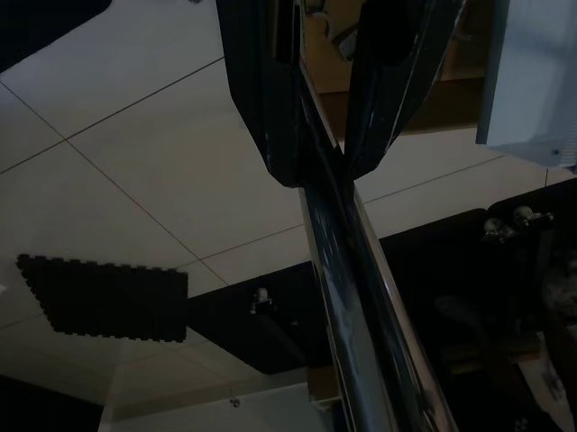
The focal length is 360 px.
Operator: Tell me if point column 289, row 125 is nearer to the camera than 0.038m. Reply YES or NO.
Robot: NO.
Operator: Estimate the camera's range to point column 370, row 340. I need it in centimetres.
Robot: 7.8cm.
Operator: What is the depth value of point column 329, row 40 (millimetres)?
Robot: 634mm.
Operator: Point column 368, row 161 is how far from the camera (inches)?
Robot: 3.7in.
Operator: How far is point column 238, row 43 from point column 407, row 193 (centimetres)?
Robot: 94.2cm.
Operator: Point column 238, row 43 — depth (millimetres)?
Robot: 64mm.
